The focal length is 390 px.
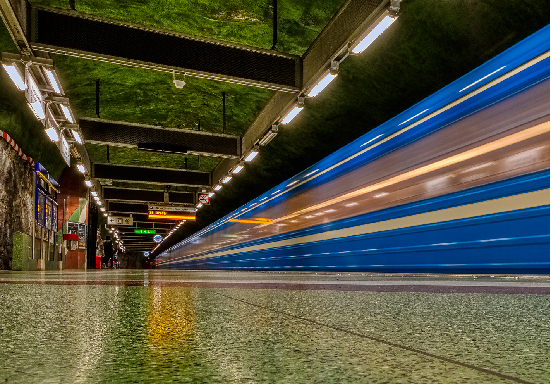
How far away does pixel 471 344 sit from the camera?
2.87 feet

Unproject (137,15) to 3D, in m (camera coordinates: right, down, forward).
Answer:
(-2.45, -3.15, 6.90)

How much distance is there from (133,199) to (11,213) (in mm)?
10010

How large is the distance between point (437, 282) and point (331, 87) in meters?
5.61

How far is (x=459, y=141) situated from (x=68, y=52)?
5.72 metres

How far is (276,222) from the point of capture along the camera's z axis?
9.70m

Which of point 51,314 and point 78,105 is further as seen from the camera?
point 78,105

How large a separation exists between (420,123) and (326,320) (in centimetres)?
433

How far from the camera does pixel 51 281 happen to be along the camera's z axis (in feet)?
12.4

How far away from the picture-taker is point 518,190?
12.0 feet

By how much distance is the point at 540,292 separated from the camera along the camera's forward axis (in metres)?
2.30

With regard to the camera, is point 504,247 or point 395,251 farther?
point 395,251

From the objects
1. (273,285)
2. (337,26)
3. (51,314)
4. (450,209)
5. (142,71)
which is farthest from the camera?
(142,71)

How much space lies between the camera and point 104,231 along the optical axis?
36406 mm

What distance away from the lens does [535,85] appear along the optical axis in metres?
3.56

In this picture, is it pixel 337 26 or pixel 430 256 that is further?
pixel 337 26

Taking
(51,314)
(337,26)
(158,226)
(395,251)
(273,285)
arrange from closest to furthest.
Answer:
(51,314) → (273,285) → (395,251) → (337,26) → (158,226)

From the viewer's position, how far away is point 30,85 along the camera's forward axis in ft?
21.8

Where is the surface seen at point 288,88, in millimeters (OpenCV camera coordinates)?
(240, -1957, 7285)

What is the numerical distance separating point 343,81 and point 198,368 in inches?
311

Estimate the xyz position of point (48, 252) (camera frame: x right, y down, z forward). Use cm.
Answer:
(-950, 250, 1623)

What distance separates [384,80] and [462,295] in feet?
19.4

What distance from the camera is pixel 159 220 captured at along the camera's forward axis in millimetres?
30750
